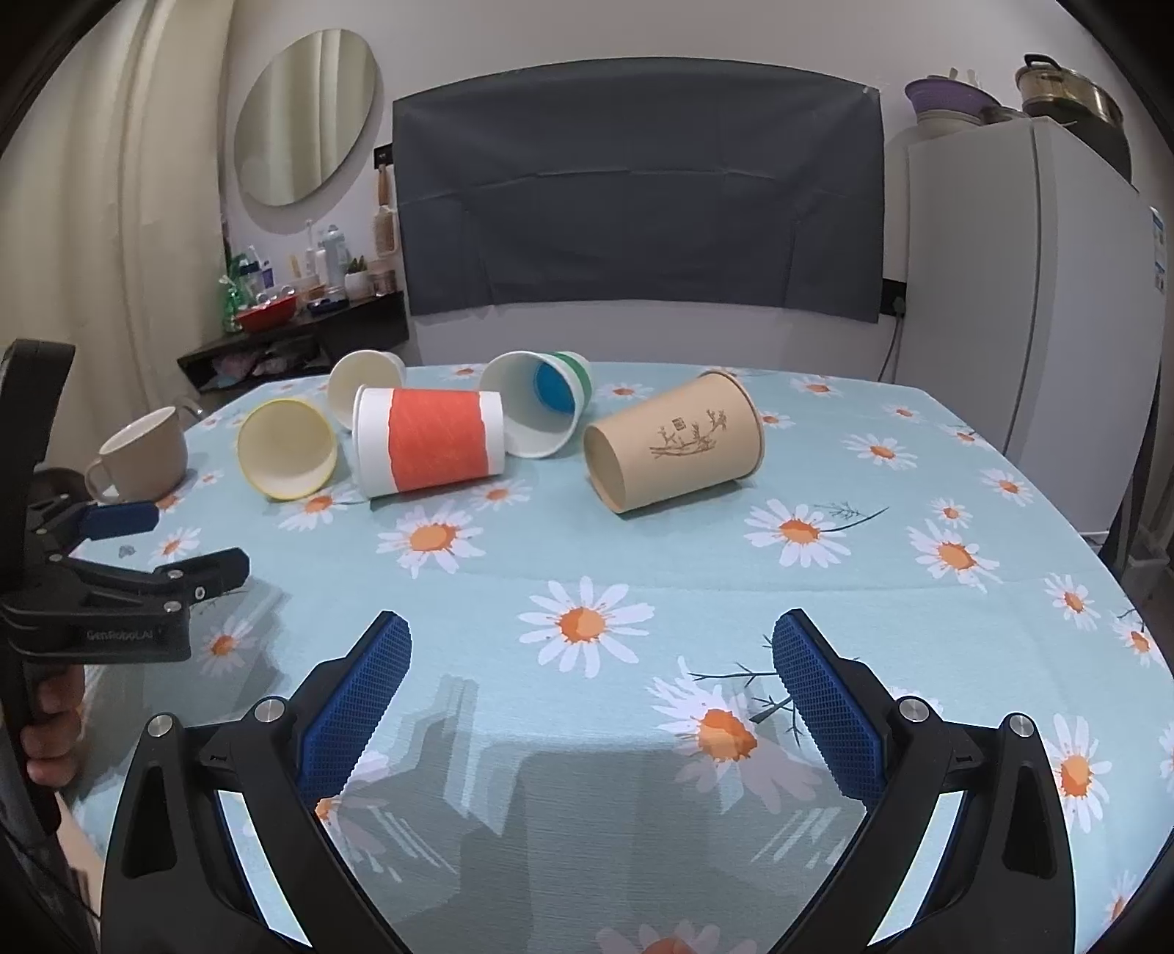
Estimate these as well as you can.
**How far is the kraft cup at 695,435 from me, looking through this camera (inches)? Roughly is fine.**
9 in

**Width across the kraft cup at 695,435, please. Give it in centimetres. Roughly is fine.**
6 cm

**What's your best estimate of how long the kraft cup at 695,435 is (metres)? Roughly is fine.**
0.10 m

